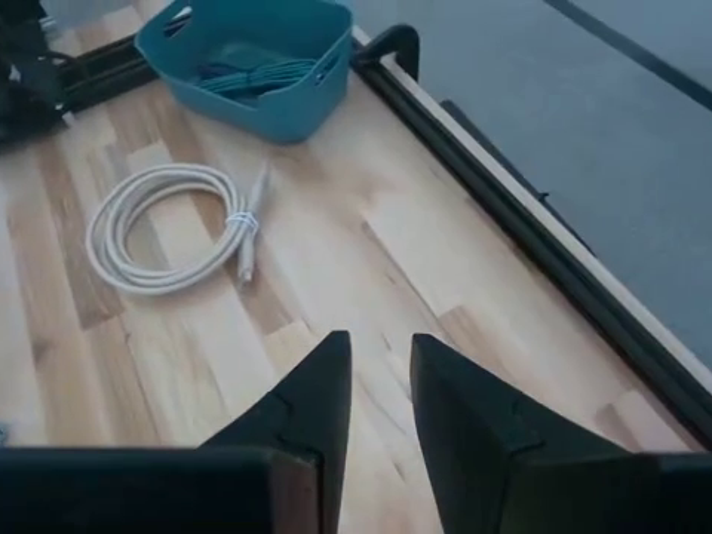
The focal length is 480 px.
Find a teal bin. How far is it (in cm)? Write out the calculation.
Position in the image: (244, 34)
Edges: (157, 71), (347, 71)
Size in the image = 347 − 157 = 190 px
True size ≈ 20.2 cm
Distance from the camera = focal length × true size ÷ size in the image = 480 × 20.2 ÷ 190 = 51.0 cm
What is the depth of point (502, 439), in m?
0.062
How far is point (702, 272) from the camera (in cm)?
132.5
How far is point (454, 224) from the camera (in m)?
0.426
